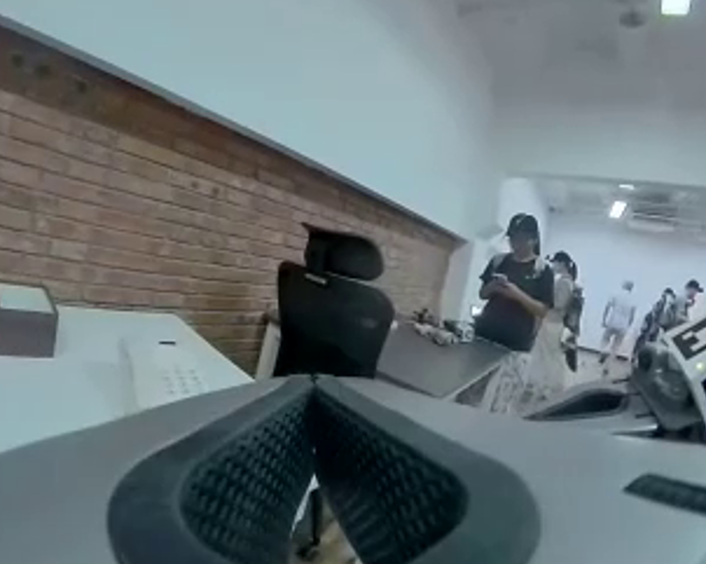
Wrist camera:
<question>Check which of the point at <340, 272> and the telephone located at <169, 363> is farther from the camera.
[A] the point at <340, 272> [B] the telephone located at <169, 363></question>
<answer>A</answer>
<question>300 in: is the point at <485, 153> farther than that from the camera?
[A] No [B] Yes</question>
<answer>A</answer>
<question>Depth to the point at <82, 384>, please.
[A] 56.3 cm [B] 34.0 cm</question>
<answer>A</answer>
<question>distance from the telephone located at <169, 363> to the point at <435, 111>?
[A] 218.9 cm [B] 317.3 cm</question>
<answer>A</answer>
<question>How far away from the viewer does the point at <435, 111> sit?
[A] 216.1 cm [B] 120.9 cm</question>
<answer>A</answer>
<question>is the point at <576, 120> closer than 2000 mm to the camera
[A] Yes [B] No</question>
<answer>B</answer>
